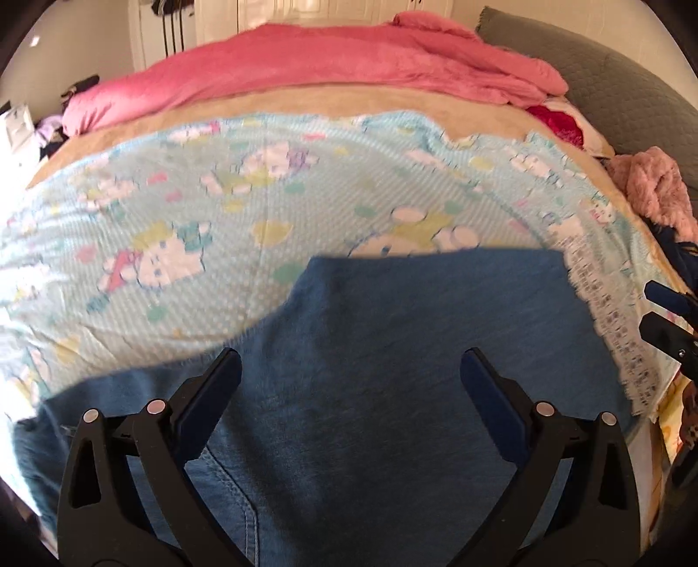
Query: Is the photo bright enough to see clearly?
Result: Yes, the scene is well lit, with very bright light on the left side.
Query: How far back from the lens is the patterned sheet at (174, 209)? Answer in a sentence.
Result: It's roughly 227 mm from the lens.
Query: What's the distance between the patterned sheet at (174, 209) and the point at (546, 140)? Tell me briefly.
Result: Close to 701 mm.
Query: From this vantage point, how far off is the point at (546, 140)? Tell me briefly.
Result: About 425 mm.
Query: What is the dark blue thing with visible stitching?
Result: It is a piece of denim clothing.
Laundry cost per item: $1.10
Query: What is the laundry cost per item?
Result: The laundry cost is $1.10 per item.
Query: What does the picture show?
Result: A gripper is held over denim clothing on a bed with a light blue cartoon-print sheet and a pink blanket at the far side.
